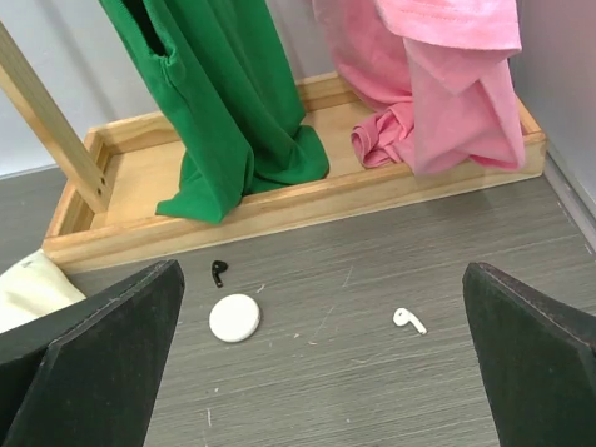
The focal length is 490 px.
Q1. What depth does the camera see the spot at (x=168, y=294) at?
A1. It's 14.4 cm away.

Q2. depth of the white case at (x=234, y=317)
A2. Estimated at 48.2 cm.

Q3. What depth would a depth sensor at the camera report for the spot at (x=418, y=406)?
A3. Roughly 39.8 cm from the viewpoint.

Q4. Quick check: how far is the spot at (x=418, y=406) from the white case at (x=234, y=317)?
A4. Roughly 19.0 cm.

Q5. Is the spot at (x=323, y=77) further away from the camera than the spot at (x=309, y=219)?
A5. Yes

